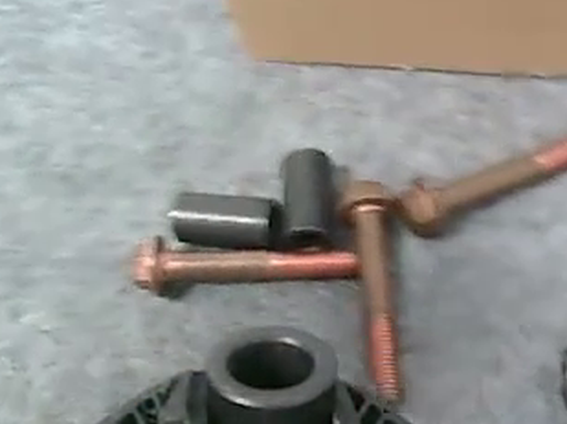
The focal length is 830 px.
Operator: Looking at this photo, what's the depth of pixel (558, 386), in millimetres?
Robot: ~239 millimetres
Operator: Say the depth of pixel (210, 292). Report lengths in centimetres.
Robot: ~28.1 centimetres
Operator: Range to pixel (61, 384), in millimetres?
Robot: ~271 millimetres
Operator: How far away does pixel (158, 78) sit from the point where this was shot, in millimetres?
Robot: ~346 millimetres
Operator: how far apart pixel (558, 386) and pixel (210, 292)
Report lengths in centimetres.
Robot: ~11.7 centimetres
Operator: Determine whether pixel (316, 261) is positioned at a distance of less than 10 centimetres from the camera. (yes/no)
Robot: no
